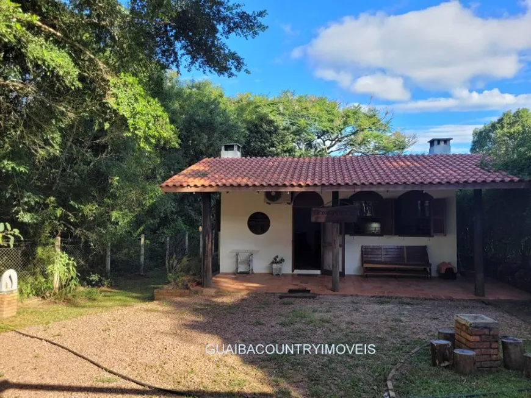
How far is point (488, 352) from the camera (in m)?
3.87
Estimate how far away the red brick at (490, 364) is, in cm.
384.4
